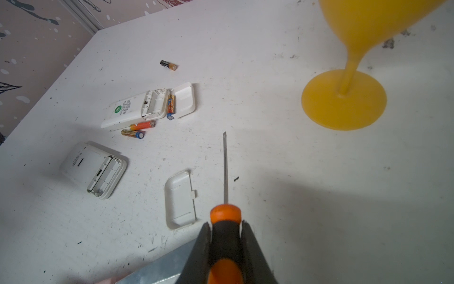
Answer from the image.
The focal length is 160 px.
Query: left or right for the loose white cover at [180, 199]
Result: left
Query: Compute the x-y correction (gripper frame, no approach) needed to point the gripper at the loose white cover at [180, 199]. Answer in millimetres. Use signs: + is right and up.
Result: -50, -49
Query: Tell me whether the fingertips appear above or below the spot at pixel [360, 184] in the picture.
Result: below
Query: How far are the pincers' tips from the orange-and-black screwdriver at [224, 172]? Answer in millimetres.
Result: 74
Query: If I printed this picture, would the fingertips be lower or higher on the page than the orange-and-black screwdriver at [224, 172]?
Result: lower
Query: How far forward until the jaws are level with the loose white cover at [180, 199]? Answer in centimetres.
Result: 7.1
